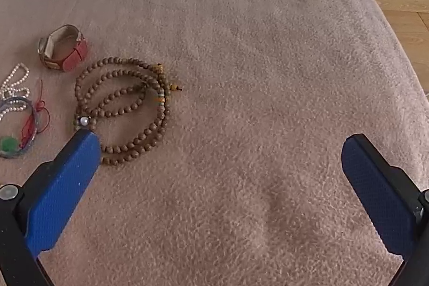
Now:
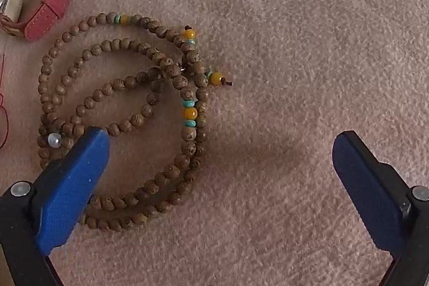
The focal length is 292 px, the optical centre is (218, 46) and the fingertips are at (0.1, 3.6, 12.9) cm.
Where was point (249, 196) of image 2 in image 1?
[192, 141]
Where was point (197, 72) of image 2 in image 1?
[164, 83]
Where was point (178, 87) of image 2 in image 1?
[156, 87]
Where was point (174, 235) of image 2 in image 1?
[153, 163]
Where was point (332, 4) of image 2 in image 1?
[236, 51]
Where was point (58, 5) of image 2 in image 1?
[83, 52]
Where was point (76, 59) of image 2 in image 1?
[97, 80]
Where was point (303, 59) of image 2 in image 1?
[218, 77]
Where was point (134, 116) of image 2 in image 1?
[132, 105]
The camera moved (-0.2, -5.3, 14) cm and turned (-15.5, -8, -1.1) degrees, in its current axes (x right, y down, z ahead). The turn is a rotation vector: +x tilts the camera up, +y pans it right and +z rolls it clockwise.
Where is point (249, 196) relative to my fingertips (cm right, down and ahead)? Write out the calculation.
In image 1: (192, 141)
Lens distortion: large, but it mostly cancels out here
Corrected for the turn = (192, 141) rotated by (15.5, 8, 1.1) degrees = (232, 59)
Disparity in y = 59 − 196 = -137 px
Pixels from centre = 59 − 46 = 13 px
Depth = (focal length × move down − pixels from centre × move ahead) ÷ disparity = (292 × (-5.3) − 13 × 14) ÷ (-137) = (-1547.6 − 182) ÷ (-137) = -1729.6 ÷ (-137) = 12.6 cm
Right of the camera ≈ 1.5 cm
Down from the camera ≈ 7.2 cm
From the fingertips = (right, down, depth) − fingertips = (1.5, 7.2, 12.6) − (0.1, 3.6, 12.9) = (1.4, 3.6, -0.3) cm
Between the fingers? no
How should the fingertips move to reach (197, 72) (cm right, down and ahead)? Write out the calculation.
In image 1: (164, 83)
Lens distortion: small
Corrected for the turn = (164, 83) rotated by (15.5, 8, 1.1) degrees = (206, 3)
Disparity in y = 3 − 72 = -69 px
Pixels from centre = 3 − 46 = -43 px
Depth = (focal length × move down − pixels from centre × move ahead) ÷ disparity = (292 × (-5.3) − (-43) × 14) ÷ (-69) = (-1547.6 − (-602)) ÷ (-69) = -945.6 ÷ (-69) = 13.7 cm
Right of the camera = (x − centre x) × depth ÷ focal length = (197 − 218) × 13.7 ÷ 292 = -1.0 cm
Down from the camera = (y − centre y) × depth ÷ focal length = (72 − 46) × 13.7 ÷ 292 = 1.2 cm
From the fingertips = (right, down, depth) − fingertips = (-1.0, 1.2, 13.7) − (0.1, 3.6, 12.9) = (-1.1, -2.4, 0.8) cm
Between the fingers? no
